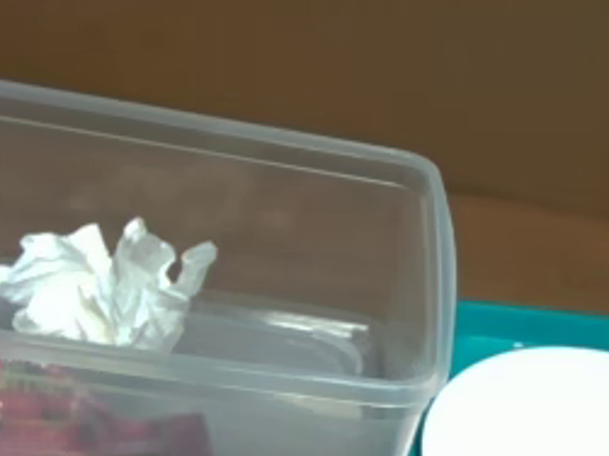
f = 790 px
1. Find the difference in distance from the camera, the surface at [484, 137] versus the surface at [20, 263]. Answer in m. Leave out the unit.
0.236
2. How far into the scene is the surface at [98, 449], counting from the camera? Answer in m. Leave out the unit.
0.261
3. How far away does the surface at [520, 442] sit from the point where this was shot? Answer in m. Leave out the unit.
0.344
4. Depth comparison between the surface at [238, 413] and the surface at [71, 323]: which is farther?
surface at [71, 323]
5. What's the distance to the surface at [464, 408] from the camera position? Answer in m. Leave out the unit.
0.347
